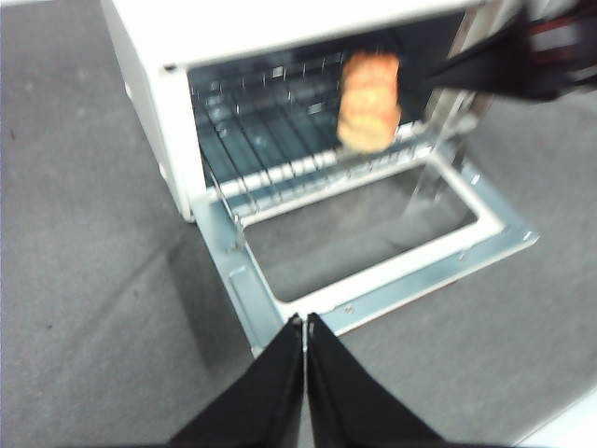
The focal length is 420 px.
estimated width of the bread at [370, 102] ... 5.4 cm.
length estimate for the bread at [370, 102] ... 9.0 cm.
distance the lowered door at [373, 294] to the bread at [370, 102] ... 17.1 cm.
